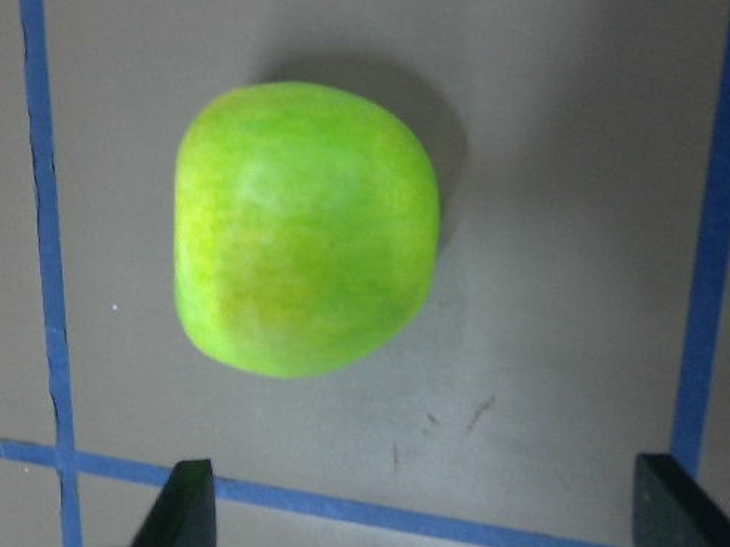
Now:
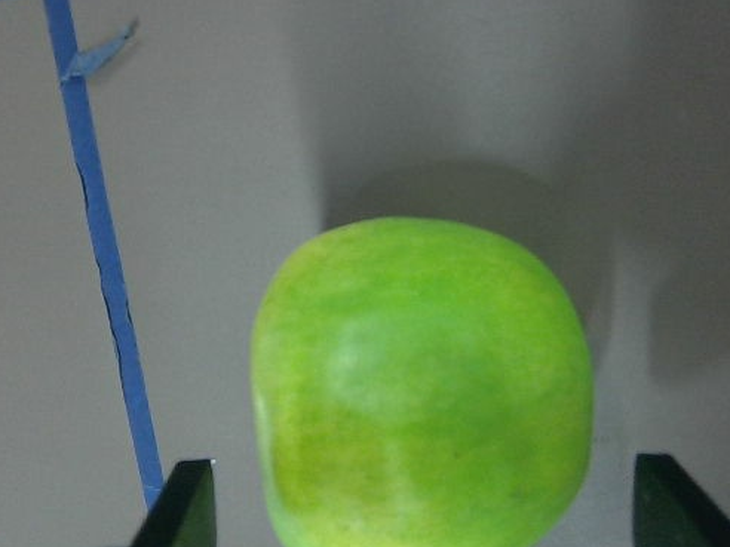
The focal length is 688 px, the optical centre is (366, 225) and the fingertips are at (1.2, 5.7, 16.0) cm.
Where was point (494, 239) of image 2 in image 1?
[381, 109]
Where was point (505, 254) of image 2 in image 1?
[387, 117]
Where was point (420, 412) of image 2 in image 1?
[308, 209]
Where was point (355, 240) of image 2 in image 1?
[271, 89]
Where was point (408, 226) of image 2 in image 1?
[314, 86]
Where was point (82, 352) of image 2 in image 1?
[3, 197]
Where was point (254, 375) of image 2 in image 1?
[179, 179]
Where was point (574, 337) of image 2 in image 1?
[429, 183]
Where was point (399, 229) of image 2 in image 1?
[307, 86]
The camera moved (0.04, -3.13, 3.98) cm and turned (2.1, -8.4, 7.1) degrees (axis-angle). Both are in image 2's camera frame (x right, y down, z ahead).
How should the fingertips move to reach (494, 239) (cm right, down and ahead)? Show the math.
Match in image 1: (381, 109)
Lens distortion: small
Corrected for the turn = (381, 109) rotated by (-2.1, 8.4, -7.1) degrees = (469, 126)
Disparity in y = 126 - 239 = -113 px
Pixels from centre = 126 - 225 = -99 px
Depth = (focal length × move down - pixels from centre × move ahead) / disparity = (688 × (-3.13) - (-99) × 3.98) / (-113) = (-2153.44 - (-394.02)) / (-113) = -1759.42 / (-113) = 15.6 cm
Right of the camera = (x - centre x) × depth / focal length = (494 - 366) × 15.6 / 688 = 2.9 cm
Down from the camera = (y - centre y) × depth / focal length = (239 - 225) × 15.6 / 688 = 0.3 cm
From the fingertips = (right, down, depth) - fingertips = (2.9, 0.3, 15.6) - (1.2, 5.7, 16.0) = (1.7, -5.4, -0.4) cm
If I closed now, would that point be between the fingertips? no
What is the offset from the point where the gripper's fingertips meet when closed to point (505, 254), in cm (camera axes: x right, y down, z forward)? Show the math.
Match in image 1: (387, 117)
Lens distortion: small
Corrected for the turn = (387, 117) rotated by (-2.1, 8.4, -7.1) degrees = (476, 133)
Disparity in y = 133 - 254 = -121 px
Pixels from centre = 133 - 225 = -92 px
Depth = (focal length × move down - pixels from centre × move ahead) / disparity = (688 × (-3.13) - (-92) × 3.98) / (-121) = (-2153.44 - (-366.16)) / (-121) = -1787.28 / (-121) = 14.8 cm
Right of the camera = (x - centre x) × depth / focal length = (505 - 366) × 14.8 / 688 = 3.0 cm
Down from the camera = (y - centre y) × depth / focal length = (254 - 225) × 14.8 / 688 = 0.6 cm
From the fingertips = (right, down, depth) - fingertips = (3.0, 0.6, 14.8) - (1.2, 5.7, 16.0) = (1.8, -5.1, -1.2) cm
If I closed now, would that point be between the fingertips? no
